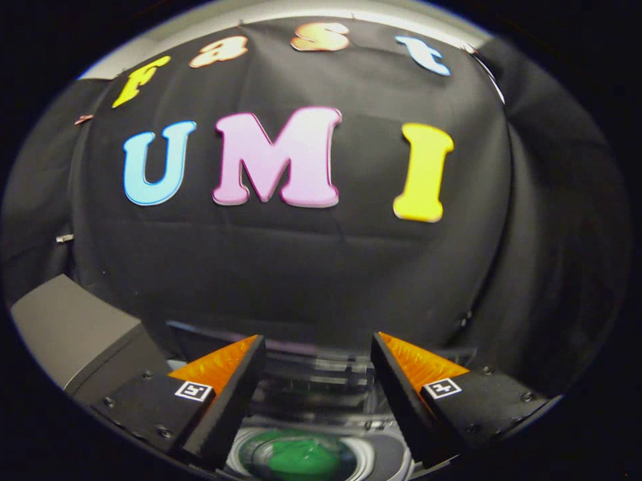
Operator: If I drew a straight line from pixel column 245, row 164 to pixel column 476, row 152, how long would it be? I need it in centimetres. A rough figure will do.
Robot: 72
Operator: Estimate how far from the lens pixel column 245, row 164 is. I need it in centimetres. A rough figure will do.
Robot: 55
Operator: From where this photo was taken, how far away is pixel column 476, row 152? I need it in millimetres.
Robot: 525
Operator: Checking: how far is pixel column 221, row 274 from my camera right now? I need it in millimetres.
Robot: 622
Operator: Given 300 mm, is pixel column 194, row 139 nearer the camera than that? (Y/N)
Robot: N
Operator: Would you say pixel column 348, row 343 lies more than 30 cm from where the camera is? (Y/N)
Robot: Y
